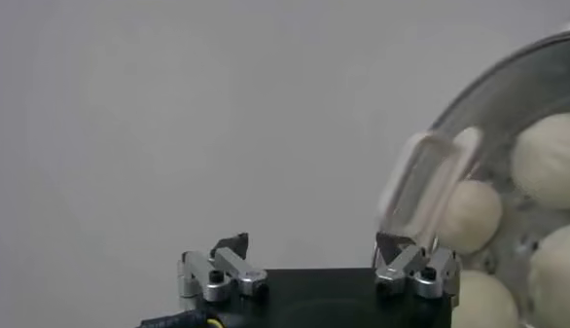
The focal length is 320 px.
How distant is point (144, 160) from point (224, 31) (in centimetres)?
26.2

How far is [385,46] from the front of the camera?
0.54 m

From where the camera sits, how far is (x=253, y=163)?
22.38 inches

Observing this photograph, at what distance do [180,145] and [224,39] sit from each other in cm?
19.7

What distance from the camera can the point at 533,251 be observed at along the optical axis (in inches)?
10.14

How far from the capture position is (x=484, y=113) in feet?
1.05

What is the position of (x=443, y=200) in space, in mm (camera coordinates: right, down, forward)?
(167, 39, 332)

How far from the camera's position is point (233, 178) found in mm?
572

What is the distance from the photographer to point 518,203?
28.9 cm

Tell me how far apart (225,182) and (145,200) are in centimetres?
14.7

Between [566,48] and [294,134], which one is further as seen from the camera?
[294,134]

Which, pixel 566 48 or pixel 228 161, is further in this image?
pixel 228 161

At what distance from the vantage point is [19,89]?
0.56 metres

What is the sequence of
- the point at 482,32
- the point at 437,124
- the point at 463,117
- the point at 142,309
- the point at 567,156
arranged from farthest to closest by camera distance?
the point at 142,309
the point at 482,32
the point at 437,124
the point at 463,117
the point at 567,156

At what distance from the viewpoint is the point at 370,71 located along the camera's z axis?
0.55 meters

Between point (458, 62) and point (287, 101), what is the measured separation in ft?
1.01

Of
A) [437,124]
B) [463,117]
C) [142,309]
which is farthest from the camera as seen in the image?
[142,309]

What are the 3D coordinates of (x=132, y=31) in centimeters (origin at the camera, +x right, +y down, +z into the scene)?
(-25.7, -22.3, 54.4)

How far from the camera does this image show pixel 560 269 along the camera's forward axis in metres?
0.18

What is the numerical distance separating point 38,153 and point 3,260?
20.9 centimetres

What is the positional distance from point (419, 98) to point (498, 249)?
1.069 ft

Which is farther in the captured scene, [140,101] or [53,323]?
[53,323]

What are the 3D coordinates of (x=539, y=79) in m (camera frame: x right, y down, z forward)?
(0.219, -0.073, 0.265)
